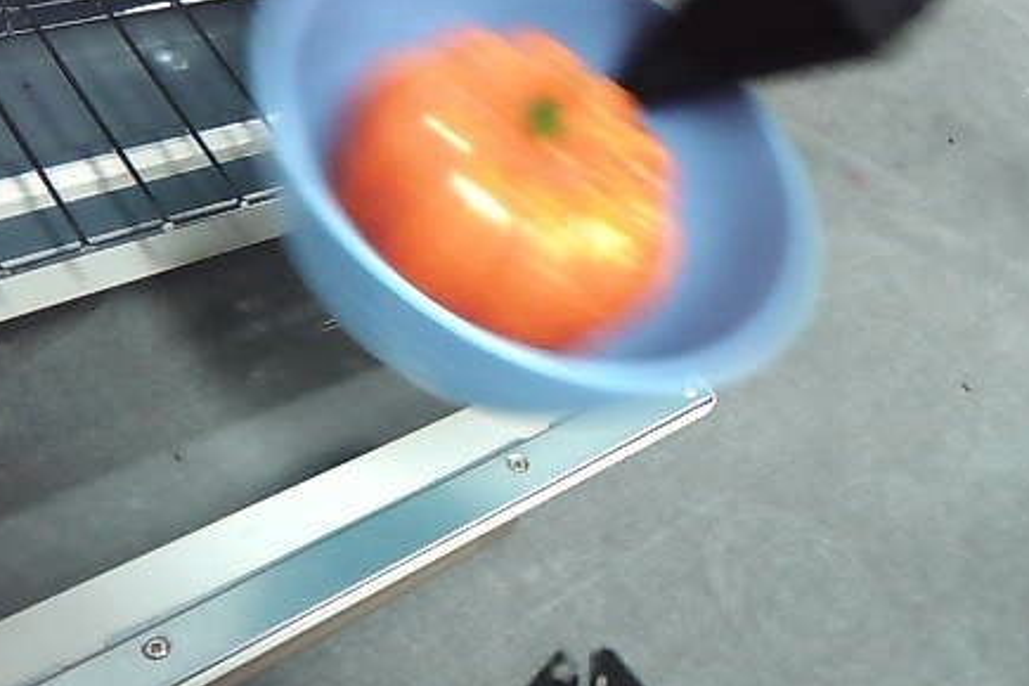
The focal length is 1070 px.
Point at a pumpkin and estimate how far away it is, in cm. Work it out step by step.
Location: (509, 178)
Endpoints: (372, 76), (660, 295)
Apparent span = sqrt((660 - 372)^2 + (295 - 76)^2) = 362 px
True span: about 8.9 cm
Depth = focal length * true span / apparent span = 1070 * 8.9 / 362 = 26.3 cm
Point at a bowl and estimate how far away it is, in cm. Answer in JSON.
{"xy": [758, 308], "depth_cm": 27.1}
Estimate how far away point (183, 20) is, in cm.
43.9
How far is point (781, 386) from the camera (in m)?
0.47
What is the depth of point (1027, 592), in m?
0.45
